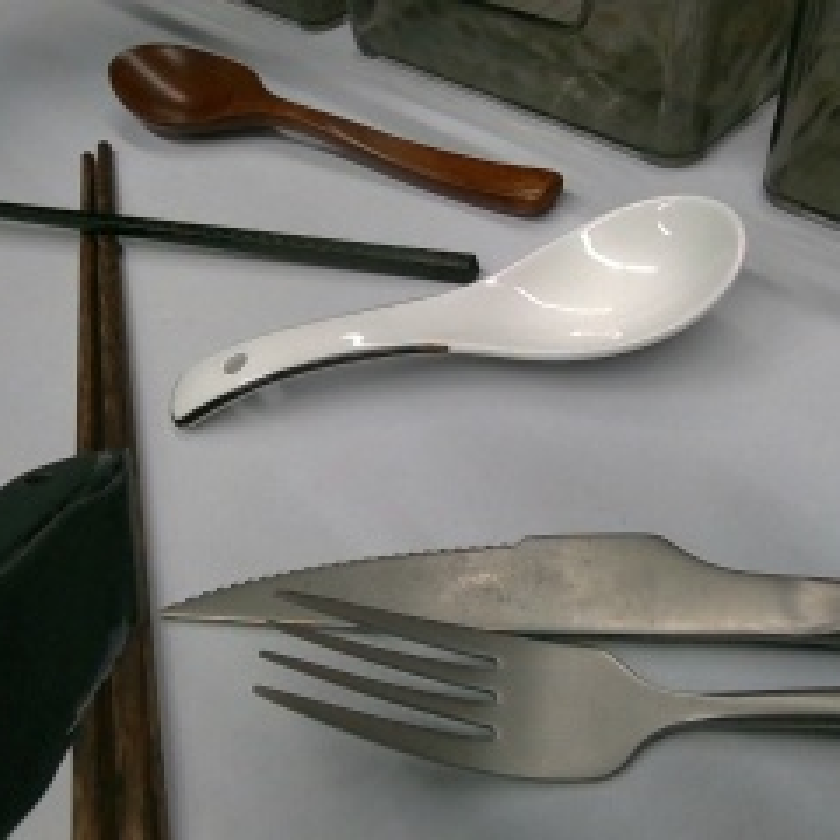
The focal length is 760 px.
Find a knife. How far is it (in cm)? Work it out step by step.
Position in the image: (582, 586)
Endpoints: (512, 630), (516, 542)
Size in the image = √((516 − 512)² + (630 − 542)²) = 88 px
True size ≈ 1.7 cm
Distance from the camera = focal length × true size ÷ size in the image = 760 × 1.7 ÷ 88 = 14.7 cm
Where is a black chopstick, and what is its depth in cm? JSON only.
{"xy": [449, 267], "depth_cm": 19.6}
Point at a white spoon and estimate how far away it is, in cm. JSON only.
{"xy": [624, 281], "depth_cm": 17.2}
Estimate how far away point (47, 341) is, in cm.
21.0
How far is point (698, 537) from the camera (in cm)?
14.1
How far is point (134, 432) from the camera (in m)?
0.182
